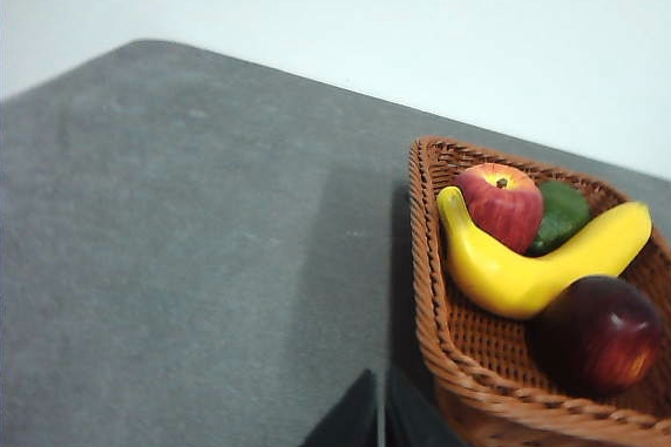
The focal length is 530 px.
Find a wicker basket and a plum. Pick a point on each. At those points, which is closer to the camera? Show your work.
Wicker basket: at (549, 427), depth ≈ 21.5 cm
Plum: at (600, 332), depth ≈ 28.0 cm
Compare the depths: 21.5 < 28.0
Closer to the camera: wicker basket
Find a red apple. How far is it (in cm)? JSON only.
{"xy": [501, 202], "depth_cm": 34.5}
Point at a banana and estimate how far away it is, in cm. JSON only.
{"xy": [527, 268], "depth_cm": 32.4}
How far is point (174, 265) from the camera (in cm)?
31.8
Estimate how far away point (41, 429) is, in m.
0.214
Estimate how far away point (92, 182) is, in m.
0.366
